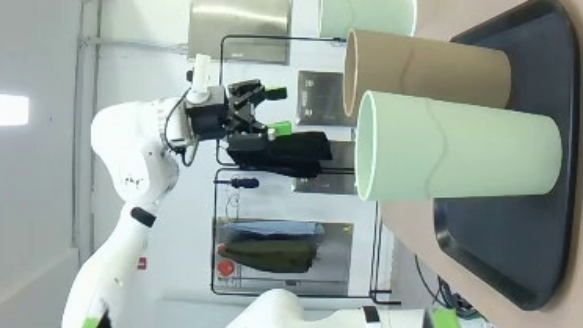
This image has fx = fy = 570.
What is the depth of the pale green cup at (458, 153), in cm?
44.0
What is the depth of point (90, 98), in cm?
437.9
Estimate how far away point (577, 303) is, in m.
0.372
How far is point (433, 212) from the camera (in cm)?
72.5
